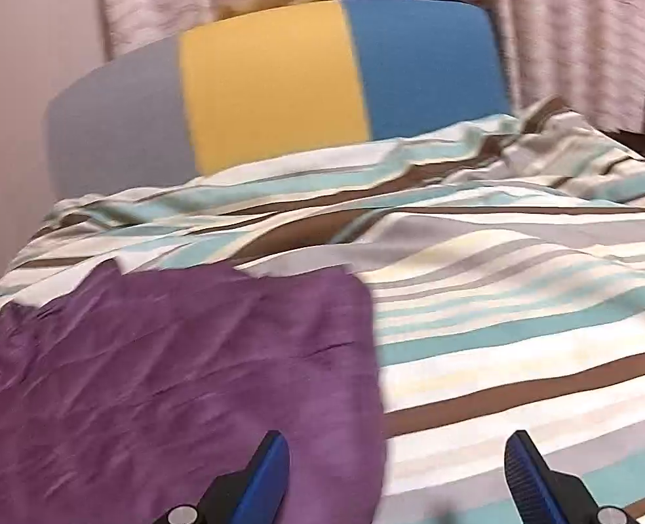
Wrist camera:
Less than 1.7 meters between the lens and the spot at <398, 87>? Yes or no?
Yes
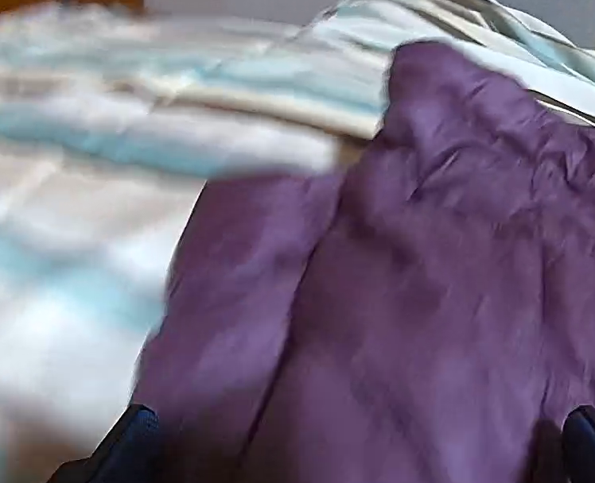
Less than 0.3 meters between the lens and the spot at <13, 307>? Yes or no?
Yes
